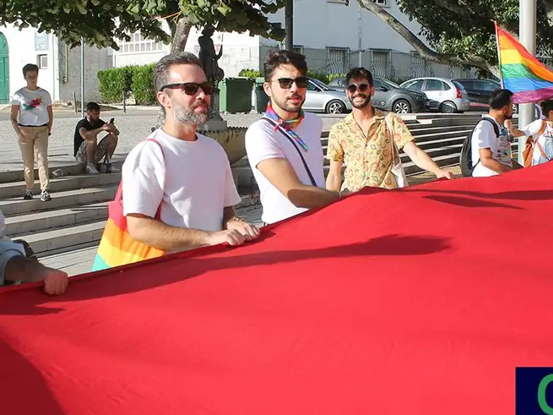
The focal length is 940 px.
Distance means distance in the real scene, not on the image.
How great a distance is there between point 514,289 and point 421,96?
3155 centimetres

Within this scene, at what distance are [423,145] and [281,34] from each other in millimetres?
12886

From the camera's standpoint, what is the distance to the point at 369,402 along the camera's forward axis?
8.34ft

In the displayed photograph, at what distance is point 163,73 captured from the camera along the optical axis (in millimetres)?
4031

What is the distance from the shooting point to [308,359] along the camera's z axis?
278cm

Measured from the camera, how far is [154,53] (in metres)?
43.0

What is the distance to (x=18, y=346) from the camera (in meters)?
2.75

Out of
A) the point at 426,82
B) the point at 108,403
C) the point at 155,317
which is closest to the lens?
the point at 108,403

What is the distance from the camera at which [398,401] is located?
254 cm

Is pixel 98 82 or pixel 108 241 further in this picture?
pixel 98 82

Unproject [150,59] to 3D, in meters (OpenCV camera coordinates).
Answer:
(-5.70, -6.71, 42.94)

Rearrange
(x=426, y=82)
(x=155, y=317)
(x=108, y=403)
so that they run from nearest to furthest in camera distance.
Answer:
(x=108, y=403) < (x=155, y=317) < (x=426, y=82)

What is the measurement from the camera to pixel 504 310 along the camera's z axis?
3.19 meters

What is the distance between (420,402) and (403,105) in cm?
3194

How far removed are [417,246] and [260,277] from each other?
93 centimetres

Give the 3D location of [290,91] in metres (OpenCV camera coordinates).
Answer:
(0.07, -0.56, 4.54)

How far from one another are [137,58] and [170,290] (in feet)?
136

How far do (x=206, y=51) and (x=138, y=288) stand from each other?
9.75m

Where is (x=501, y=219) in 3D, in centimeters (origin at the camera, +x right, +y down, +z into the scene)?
(117, 6, 488)

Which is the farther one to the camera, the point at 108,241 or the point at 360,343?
the point at 108,241

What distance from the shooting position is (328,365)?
9.01 ft

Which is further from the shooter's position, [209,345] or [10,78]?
[10,78]

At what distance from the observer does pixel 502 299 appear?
3311mm
